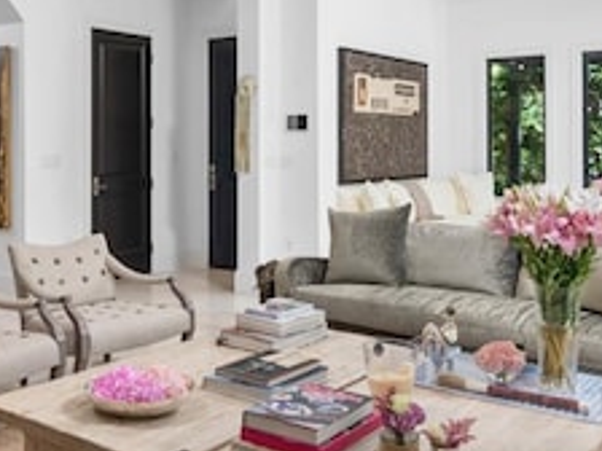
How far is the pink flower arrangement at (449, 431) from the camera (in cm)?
203.1
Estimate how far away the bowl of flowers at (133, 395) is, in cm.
245.5
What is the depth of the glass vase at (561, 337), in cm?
265.6
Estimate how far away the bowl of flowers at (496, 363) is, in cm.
269.1
